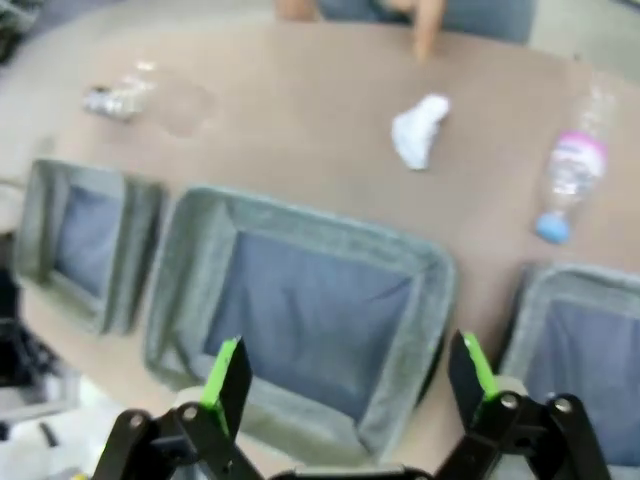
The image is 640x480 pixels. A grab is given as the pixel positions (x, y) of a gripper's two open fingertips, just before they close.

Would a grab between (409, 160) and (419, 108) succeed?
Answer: No

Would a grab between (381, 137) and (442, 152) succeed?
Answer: Yes

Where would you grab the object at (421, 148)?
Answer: [[388, 123], [441, 144]]

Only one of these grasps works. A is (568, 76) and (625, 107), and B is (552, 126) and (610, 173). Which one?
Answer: B

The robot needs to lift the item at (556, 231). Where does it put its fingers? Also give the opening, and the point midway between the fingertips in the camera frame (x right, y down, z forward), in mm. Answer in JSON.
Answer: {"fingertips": [[545, 141], [603, 183]], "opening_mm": 73, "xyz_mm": [248, -85, 286]}

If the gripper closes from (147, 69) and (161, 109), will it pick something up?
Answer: Yes

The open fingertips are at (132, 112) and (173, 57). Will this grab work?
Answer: Yes

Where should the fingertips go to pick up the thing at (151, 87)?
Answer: [[145, 116], [161, 63]]

